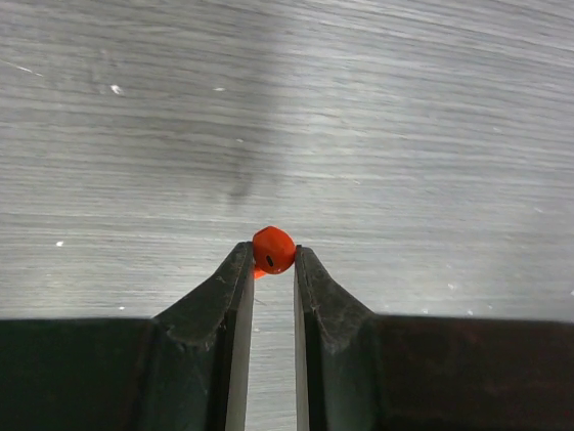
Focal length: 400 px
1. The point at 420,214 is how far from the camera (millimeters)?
202 mm
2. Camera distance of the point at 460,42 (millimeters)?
157 mm
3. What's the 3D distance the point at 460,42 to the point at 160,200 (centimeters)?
13.6 cm
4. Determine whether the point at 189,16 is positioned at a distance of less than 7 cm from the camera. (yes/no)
no
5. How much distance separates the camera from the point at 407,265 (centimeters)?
22.1 cm
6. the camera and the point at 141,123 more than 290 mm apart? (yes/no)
no
